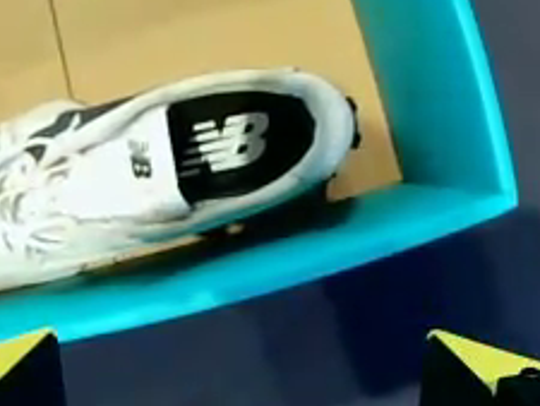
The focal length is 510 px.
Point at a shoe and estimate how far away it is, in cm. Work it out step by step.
Pixel: (58, 190)
Endpoints: (118, 101), (140, 248)
Span in the image = √((140 - 118)² + (248 - 101)²) = 149 px
Physical span ≈ 7.3 cm
Depth = focal length × physical span / span in the image = 510 × 7.3 / 149 = 25.0 cm
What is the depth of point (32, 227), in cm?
24.2
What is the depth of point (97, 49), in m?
0.339
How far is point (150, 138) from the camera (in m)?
0.236
